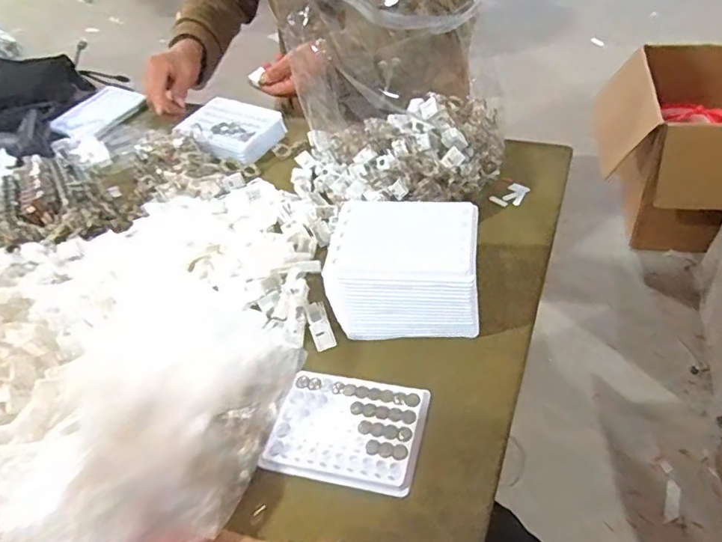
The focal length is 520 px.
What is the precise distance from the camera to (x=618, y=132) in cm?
141.8

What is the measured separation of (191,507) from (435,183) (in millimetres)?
379

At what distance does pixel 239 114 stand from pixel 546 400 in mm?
913

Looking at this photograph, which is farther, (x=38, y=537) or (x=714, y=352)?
(x=714, y=352)

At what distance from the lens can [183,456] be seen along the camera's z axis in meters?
0.423

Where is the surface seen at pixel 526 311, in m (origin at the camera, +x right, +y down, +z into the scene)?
(0.167, 0.040, 0.512)

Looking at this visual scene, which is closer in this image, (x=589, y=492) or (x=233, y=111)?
(x=233, y=111)

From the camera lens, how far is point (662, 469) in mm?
1070

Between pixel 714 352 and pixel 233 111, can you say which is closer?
pixel 233 111

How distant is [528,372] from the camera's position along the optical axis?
4.088 ft

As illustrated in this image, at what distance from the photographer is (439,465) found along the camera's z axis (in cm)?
42.5

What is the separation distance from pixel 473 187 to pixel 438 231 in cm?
15.6

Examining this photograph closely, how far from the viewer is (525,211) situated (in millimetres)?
611

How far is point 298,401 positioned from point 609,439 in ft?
3.060

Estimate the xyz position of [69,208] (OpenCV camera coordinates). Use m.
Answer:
(-0.351, -0.076, 0.669)

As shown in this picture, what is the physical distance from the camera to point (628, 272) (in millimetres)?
1424

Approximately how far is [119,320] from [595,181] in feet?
4.506

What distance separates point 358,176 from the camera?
1.892ft

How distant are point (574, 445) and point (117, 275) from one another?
986mm

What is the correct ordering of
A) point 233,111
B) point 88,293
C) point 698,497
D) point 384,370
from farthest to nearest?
point 698,497
point 233,111
point 88,293
point 384,370

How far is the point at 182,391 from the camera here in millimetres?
461

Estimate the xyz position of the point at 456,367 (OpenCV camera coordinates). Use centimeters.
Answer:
(9.0, 9.0, 48.1)

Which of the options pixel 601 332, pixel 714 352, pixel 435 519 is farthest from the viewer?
pixel 601 332
